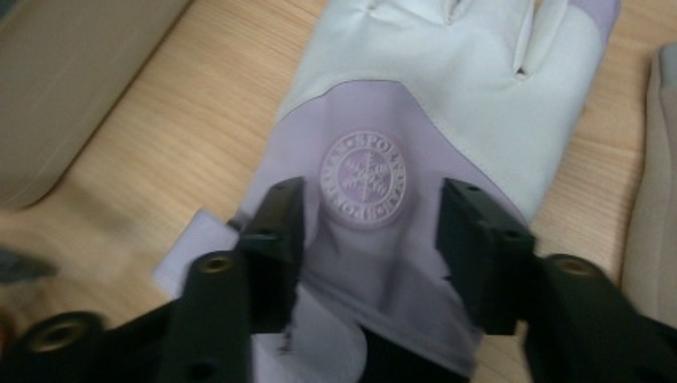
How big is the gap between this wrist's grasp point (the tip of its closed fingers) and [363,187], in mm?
24

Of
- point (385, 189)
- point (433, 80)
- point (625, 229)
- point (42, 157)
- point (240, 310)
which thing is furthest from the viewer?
point (42, 157)

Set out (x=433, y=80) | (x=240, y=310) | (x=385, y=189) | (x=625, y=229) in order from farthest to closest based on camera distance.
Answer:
(x=625, y=229)
(x=433, y=80)
(x=385, y=189)
(x=240, y=310)

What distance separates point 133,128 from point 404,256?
0.191m

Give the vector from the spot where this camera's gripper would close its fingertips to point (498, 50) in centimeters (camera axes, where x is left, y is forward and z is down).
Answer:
(-4.5, 0.3, -5.6)

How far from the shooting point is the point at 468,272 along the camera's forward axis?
0.261ft

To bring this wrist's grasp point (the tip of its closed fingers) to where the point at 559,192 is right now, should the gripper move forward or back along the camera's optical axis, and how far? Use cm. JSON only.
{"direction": "forward", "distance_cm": 5.3}

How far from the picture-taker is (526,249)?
70 mm

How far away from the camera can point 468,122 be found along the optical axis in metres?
0.095

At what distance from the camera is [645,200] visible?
0.517 feet

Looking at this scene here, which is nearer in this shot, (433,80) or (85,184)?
(433,80)

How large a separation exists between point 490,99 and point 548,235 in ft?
0.295

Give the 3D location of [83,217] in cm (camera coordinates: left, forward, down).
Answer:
(14.4, 19.6, 1.5)

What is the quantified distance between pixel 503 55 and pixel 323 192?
0.258ft

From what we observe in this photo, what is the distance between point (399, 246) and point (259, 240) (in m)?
0.041

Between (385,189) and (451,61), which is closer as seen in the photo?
(385,189)

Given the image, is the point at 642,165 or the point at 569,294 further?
the point at 642,165

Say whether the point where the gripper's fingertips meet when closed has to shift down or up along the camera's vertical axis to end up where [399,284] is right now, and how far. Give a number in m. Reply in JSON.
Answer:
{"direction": "down", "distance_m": 0.017}

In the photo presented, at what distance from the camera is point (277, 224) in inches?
3.06

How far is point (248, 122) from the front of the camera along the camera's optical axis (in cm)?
20.0

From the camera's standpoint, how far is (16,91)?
0.163 m

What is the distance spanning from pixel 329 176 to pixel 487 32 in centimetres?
7.7

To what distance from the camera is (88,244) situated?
19.1 cm

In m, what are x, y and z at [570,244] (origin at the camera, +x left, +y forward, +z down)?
(-0.107, 0.158, 0.024)

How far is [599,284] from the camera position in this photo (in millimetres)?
63

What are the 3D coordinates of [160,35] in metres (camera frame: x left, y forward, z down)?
(0.114, 0.221, -0.101)

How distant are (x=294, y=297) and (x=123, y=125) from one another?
191 mm
